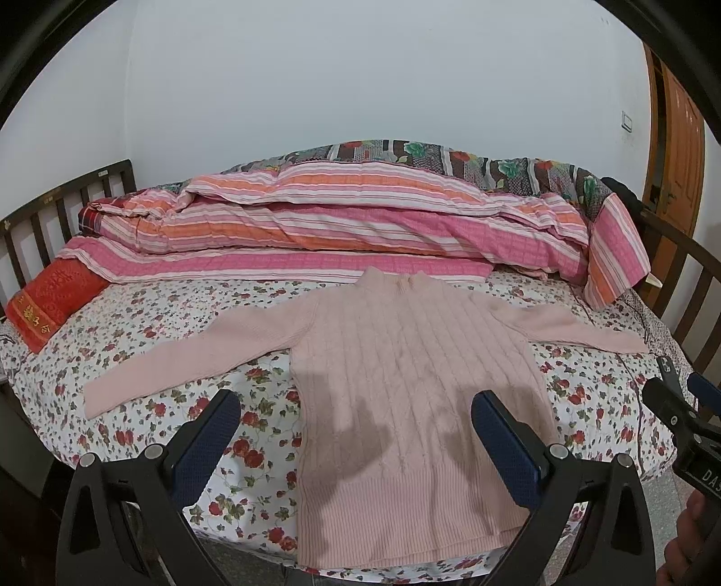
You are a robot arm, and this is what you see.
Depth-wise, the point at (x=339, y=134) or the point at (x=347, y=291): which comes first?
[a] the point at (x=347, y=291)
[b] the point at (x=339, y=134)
[a]

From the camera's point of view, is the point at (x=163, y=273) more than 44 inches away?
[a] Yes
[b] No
[b]

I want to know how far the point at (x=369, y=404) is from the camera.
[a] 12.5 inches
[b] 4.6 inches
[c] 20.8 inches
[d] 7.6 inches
[a]

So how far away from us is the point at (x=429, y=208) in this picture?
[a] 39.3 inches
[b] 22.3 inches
[b]

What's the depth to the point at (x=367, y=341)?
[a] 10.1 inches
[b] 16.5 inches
[b]

